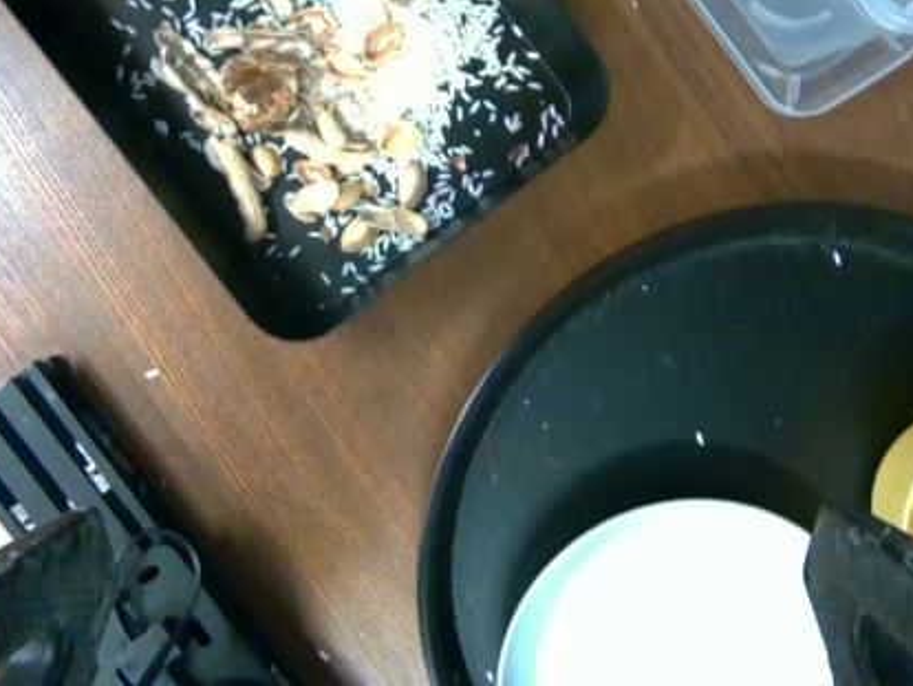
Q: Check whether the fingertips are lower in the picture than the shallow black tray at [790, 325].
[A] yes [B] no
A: A
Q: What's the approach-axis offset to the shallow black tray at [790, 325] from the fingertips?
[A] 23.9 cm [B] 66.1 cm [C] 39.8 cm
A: A
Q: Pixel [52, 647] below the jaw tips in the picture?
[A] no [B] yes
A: B
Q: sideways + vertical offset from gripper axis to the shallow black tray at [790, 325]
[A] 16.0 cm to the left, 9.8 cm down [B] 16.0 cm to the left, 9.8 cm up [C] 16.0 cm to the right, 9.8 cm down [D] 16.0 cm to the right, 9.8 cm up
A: C
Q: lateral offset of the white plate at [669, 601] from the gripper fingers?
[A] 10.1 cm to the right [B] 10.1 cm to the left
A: A
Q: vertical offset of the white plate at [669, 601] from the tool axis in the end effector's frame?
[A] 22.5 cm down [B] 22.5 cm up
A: A
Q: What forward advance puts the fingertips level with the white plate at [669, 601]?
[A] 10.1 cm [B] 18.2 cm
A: B
